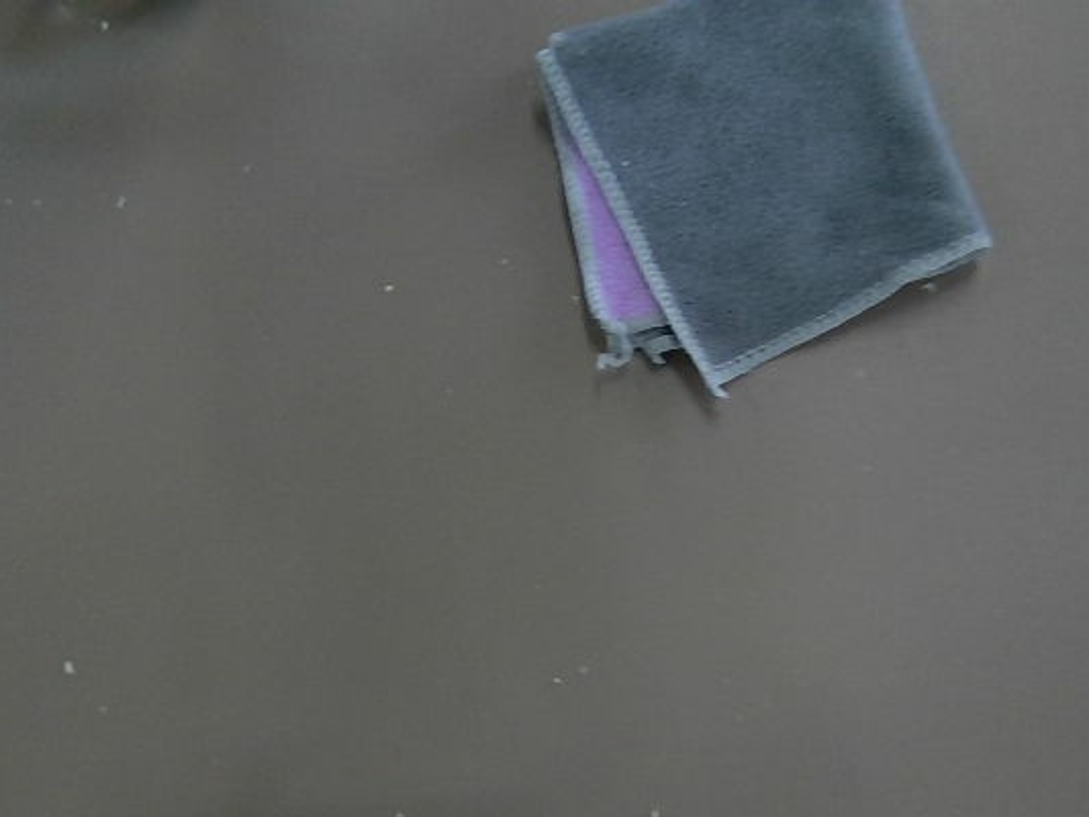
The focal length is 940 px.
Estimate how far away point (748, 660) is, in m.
0.309
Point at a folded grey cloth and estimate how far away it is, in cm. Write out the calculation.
Pixel: (769, 174)
Edge pixels: (570, 235), (943, 127)
Size in the image = √((943 - 570)² + (235 - 127)²) = 388 px
Actual size ≈ 12.9 cm
Distance = focal length × actual size / size in the image = 940 × 12.9 / 388 = 31.3 cm
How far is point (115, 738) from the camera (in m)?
0.324
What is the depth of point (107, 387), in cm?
34.2
